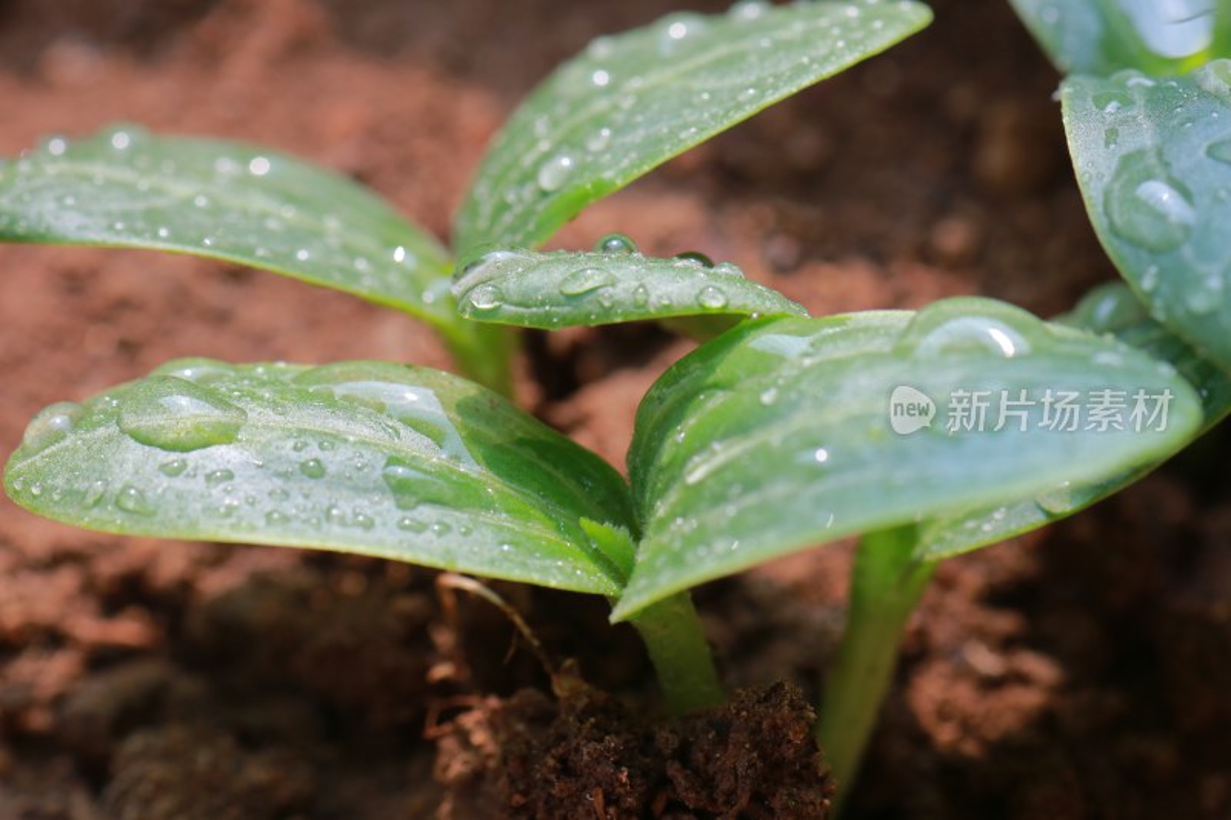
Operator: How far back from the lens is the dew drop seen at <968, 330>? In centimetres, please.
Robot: It's 11.3 centimetres away.
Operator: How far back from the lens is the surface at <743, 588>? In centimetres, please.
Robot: It's 16.3 centimetres away.
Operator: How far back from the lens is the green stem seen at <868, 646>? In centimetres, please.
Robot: It's 14.4 centimetres away.
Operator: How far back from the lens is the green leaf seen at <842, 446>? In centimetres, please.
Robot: It's 10.8 centimetres away.
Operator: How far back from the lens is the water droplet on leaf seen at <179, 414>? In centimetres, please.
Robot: It's 12.2 centimetres away.
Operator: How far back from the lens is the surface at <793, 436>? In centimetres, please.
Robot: It's 11.1 centimetres away.
